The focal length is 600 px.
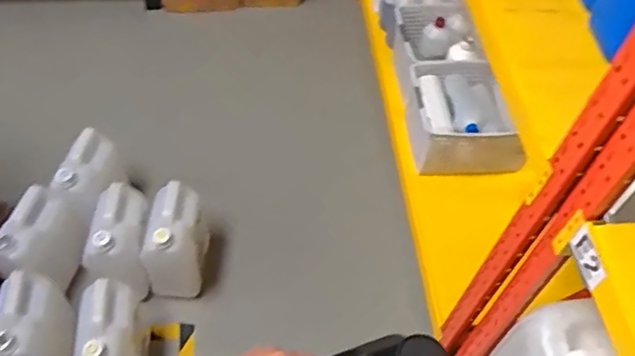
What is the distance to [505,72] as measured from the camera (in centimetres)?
103.8

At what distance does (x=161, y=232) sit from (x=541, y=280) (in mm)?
814

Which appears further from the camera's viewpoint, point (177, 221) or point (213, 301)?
point (213, 301)

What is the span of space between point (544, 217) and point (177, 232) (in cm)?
86.2

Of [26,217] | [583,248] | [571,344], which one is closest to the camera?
[583,248]

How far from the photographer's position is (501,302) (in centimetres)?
114.2

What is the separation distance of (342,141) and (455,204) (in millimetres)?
942

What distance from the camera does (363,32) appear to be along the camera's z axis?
2446 mm

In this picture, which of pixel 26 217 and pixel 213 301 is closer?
pixel 26 217

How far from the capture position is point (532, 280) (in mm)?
1029

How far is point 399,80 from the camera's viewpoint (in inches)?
75.23

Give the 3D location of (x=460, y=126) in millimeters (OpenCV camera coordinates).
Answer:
(386, -138, 1609)

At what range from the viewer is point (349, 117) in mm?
2597

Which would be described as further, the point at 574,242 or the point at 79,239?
the point at 79,239

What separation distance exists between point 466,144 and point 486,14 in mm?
548

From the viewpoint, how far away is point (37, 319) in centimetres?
128.4

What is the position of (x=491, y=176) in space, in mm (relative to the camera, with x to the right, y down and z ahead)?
(505, -5, 1734)

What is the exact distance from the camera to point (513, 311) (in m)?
1.135

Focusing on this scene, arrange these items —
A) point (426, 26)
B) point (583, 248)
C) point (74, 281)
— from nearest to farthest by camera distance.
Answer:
point (583, 248)
point (74, 281)
point (426, 26)

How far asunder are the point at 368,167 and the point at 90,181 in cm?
131.8

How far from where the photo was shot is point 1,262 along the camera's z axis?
1.342 metres

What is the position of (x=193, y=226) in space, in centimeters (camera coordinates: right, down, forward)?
(-30.4, 12.0, 146.3)

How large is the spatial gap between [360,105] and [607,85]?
6.059 ft
